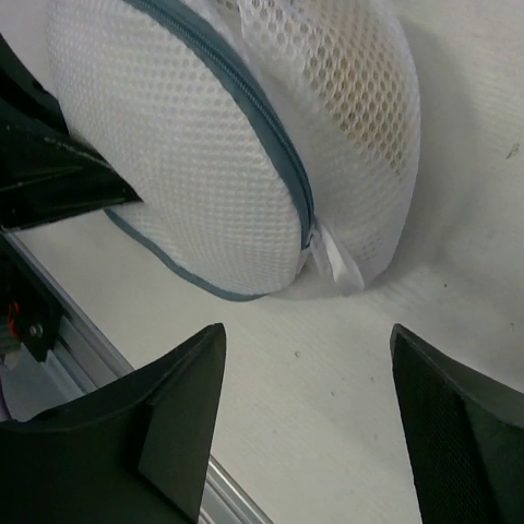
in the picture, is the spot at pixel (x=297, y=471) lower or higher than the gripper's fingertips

Lower.

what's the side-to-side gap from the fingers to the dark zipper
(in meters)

Left 0.041 meters.

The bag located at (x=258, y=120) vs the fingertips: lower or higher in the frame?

Higher.

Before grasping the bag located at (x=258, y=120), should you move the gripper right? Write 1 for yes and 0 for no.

0

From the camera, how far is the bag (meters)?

Approximately 0.148 meters.

